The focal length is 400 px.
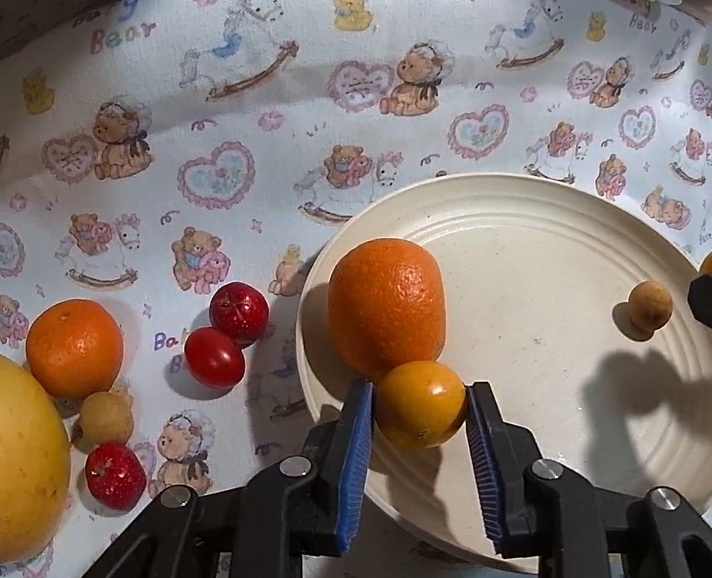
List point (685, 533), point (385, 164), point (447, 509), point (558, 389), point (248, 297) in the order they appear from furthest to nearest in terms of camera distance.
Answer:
1. point (385, 164)
2. point (248, 297)
3. point (558, 389)
4. point (447, 509)
5. point (685, 533)

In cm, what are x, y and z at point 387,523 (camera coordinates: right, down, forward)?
(0.8, 7.9, 11.8)

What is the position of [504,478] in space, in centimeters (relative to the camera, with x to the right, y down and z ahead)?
(2.8, 3.8, 6.9)

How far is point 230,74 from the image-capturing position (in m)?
0.134

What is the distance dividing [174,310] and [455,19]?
185mm

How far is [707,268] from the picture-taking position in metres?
0.104

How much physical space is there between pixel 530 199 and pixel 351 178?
9.8 cm

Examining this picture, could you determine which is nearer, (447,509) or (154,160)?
(447,509)

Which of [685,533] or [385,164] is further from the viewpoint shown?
[385,164]

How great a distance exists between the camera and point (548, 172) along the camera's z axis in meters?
0.216

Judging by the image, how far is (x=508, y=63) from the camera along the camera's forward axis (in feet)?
0.524

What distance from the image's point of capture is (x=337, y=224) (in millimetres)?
199

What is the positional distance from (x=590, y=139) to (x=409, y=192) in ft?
0.419

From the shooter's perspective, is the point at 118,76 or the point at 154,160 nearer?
the point at 118,76

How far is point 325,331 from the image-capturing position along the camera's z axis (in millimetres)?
146

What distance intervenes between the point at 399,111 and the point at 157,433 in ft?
0.568

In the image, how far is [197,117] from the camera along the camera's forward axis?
0.143 meters

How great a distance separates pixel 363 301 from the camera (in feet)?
0.403

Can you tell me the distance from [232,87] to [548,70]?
0.152 m

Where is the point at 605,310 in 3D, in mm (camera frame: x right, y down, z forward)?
(116, 10, 162)

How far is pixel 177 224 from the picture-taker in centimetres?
17.5

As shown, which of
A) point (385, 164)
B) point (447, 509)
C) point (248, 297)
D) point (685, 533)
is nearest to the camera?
point (685, 533)

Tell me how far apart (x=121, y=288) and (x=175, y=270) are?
32 millimetres
